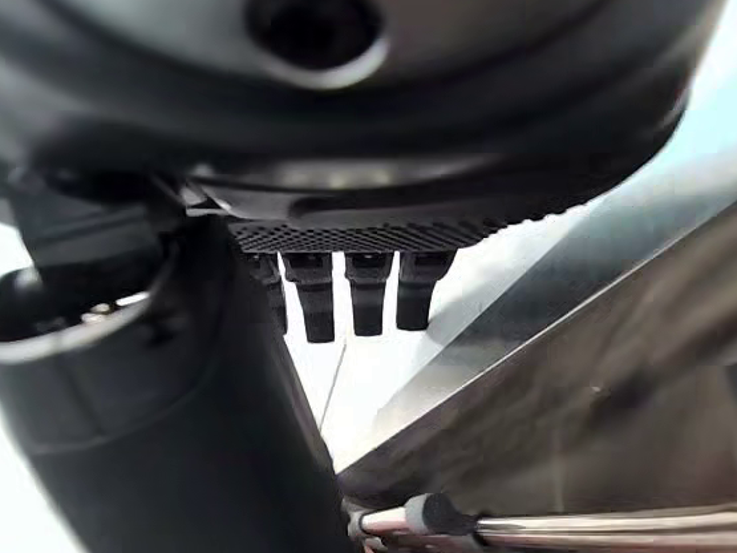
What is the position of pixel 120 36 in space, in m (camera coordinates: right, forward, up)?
(-0.026, 0.040, 0.025)

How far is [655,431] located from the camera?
0.128 metres

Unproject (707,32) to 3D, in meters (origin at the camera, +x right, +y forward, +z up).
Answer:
(0.042, 0.051, 0.030)

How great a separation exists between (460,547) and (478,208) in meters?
0.099

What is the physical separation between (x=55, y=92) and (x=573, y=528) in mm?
118

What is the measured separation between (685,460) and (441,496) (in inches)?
2.97

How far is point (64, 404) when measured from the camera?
0.162 ft

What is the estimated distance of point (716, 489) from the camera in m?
0.115

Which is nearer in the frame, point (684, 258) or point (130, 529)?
point (130, 529)

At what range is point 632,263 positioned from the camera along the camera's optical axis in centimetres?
11.6

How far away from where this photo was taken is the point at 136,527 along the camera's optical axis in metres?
0.059

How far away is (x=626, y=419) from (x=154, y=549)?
0.453ft

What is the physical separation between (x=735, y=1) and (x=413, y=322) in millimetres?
131

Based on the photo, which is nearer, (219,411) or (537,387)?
(219,411)

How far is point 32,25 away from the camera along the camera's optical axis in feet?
0.127

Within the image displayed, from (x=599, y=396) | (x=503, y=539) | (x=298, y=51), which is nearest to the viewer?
(x=298, y=51)

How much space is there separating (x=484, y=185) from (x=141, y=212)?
50mm

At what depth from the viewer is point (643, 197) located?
11.2 centimetres

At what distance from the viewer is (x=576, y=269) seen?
126 millimetres

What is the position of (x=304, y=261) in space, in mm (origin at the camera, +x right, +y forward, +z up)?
(-21, 128, 5)

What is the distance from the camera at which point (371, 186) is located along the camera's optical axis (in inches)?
2.37

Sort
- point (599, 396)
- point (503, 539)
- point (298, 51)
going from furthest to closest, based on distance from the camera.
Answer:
point (599, 396) → point (503, 539) → point (298, 51)

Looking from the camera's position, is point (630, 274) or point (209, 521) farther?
point (630, 274)
